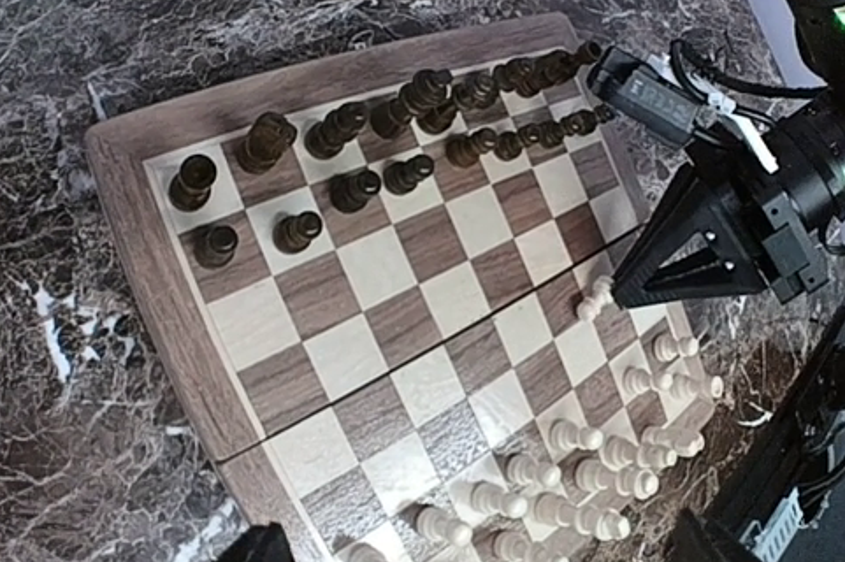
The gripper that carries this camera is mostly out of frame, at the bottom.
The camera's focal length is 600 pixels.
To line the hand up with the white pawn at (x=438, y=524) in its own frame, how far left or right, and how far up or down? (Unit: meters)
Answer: Left: 0.016m, down: 0.127m
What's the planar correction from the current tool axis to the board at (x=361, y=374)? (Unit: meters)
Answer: Left: 0.049m, down: 0.069m
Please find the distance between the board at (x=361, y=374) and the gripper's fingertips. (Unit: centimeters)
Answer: 16.6cm
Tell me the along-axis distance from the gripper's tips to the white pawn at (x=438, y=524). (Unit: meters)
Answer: 0.109m
